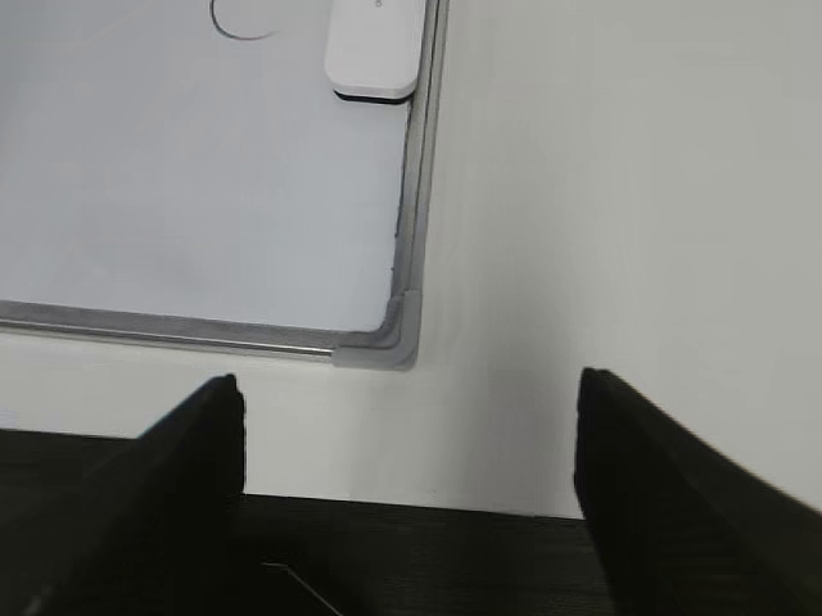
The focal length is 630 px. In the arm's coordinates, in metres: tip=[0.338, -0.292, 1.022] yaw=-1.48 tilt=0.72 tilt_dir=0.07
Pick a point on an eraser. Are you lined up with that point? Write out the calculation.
Eraser: pixel (375, 44)
Where the gripper would land if lowered vertically: (393, 457)
Gap right in the picture ≈ -0.012 m
Gap up in the picture ≈ 0.265 m
Picture right, in the arm's axes = (cos(yaw), sin(yaw)) = (cos(-1.48), sin(-1.48)) = (0.091, -0.996)
Picture up, in the arm's axes = (-sin(yaw), cos(yaw)) = (0.996, 0.091)
Move = gap right * picture right + gap up * picture up = -0.012 * (0.091, -0.996) + 0.265 * (0.996, 0.091) = (0.263, 0.036) m
Target = tip + move = (0.338, -0.292) + (0.263, 0.036) = (0.601, -0.256) m
Length of the move = sqrt(0.263^2 + 0.036^2) = 0.265 m
Lined up (within 0.02 m)? 0.265 >= 0.02, so no
